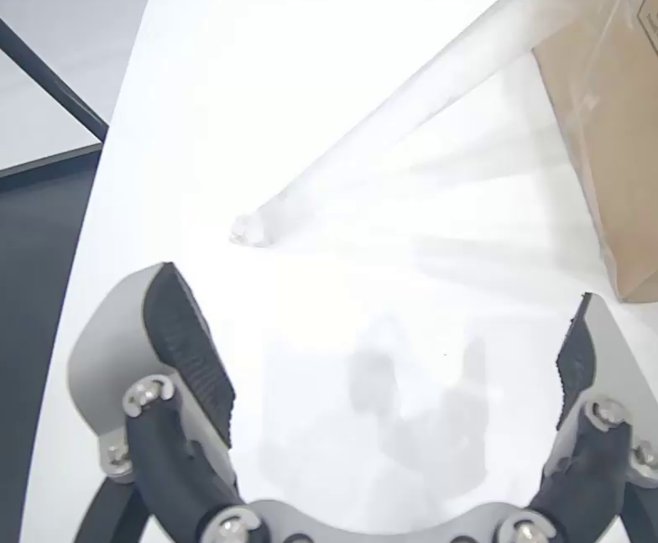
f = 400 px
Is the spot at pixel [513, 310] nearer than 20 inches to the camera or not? Yes
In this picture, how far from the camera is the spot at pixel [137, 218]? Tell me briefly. I'd say 12.6 inches.
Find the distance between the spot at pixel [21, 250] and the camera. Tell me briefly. 23.7 inches or so.
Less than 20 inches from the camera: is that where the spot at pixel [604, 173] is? Yes
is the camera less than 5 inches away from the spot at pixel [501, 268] No
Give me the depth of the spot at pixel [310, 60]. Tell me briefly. I'd say 13.4 inches.
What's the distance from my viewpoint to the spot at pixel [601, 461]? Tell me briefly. Estimated at 2.6 inches.
